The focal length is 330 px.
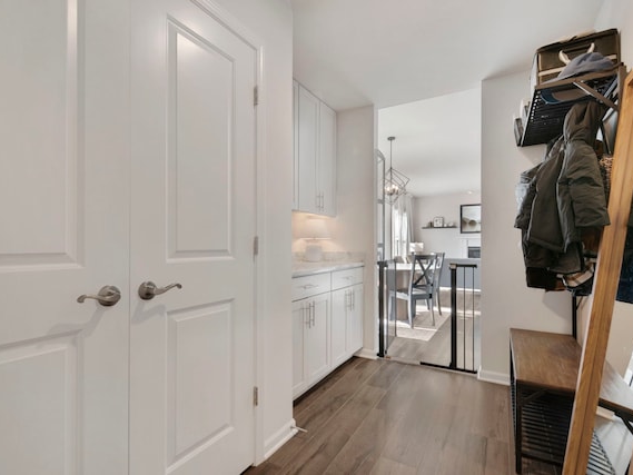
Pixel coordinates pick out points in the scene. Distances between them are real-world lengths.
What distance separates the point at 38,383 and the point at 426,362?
291 cm

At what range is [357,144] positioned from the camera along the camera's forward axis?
3.27m

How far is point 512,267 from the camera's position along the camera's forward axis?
2.58 meters

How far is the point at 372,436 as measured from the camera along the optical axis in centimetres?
189

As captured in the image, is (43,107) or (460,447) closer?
(43,107)

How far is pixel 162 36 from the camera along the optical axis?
1.19 metres

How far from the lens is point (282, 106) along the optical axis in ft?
5.95

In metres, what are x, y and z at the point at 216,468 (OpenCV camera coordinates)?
(-0.43, 0.99, 1.40)

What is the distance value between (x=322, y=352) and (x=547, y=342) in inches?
60.8

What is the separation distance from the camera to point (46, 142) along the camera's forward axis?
0.88 meters

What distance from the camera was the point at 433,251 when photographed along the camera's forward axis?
9.88m

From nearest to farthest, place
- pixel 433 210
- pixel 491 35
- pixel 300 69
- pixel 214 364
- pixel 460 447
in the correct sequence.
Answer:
pixel 214 364 → pixel 460 447 → pixel 491 35 → pixel 300 69 → pixel 433 210

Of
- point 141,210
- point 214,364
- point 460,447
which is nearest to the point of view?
point 141,210

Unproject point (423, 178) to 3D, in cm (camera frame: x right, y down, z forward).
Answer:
(239, -132, 740)

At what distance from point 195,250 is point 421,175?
6.48 metres

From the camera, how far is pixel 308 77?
267cm

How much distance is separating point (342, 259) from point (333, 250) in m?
0.14

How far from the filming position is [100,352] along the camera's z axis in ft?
3.27

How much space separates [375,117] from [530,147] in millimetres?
1333

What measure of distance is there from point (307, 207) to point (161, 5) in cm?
186

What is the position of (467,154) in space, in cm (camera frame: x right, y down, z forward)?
(247, -137, 541)

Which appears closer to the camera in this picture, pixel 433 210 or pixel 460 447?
pixel 460 447

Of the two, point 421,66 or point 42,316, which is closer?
point 42,316
